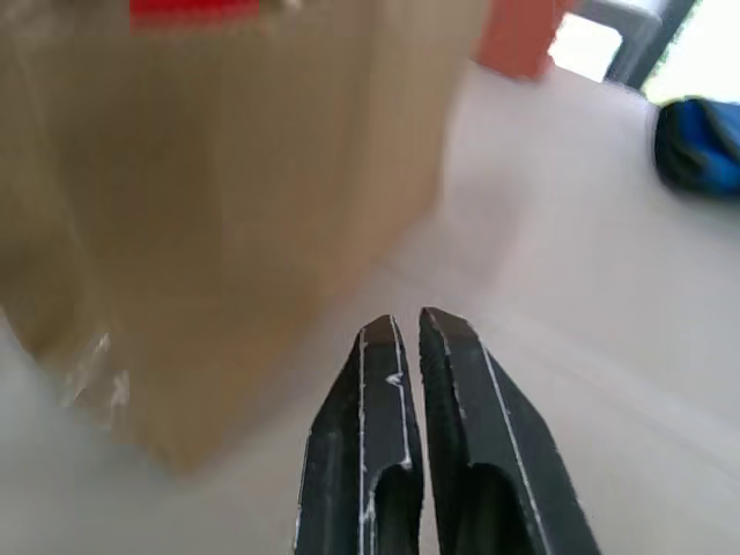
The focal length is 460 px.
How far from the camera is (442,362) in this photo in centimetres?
7.4

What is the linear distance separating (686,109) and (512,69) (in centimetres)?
15.6

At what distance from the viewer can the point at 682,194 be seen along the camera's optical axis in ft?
1.12

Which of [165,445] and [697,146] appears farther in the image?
[697,146]

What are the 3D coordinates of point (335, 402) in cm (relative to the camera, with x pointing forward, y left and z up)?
(6.8, 0.4, -1.9)

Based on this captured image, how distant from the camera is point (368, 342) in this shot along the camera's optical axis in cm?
7.9

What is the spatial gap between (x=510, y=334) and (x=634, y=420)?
6.3 cm

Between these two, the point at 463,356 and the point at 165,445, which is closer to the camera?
the point at 463,356

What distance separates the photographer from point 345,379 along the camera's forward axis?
7.2 centimetres

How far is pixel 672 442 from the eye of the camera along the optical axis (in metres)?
0.19

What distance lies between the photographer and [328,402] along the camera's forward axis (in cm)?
6.8

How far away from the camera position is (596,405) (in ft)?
0.66

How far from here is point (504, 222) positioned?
0.28m

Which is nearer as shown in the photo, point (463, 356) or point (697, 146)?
point (463, 356)

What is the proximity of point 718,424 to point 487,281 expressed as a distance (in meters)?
0.12

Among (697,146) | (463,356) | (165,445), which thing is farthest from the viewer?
(697,146)

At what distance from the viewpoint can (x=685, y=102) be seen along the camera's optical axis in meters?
0.36

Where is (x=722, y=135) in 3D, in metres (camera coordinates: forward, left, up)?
(0.328, -0.261, 0.103)

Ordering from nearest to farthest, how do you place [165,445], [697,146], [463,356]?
[463,356] < [165,445] < [697,146]

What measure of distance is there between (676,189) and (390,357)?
368 mm

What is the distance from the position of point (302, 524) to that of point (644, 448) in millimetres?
188

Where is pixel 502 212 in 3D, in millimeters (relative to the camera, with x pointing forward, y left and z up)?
(283, -86, 40)

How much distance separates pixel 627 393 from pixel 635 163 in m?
0.23
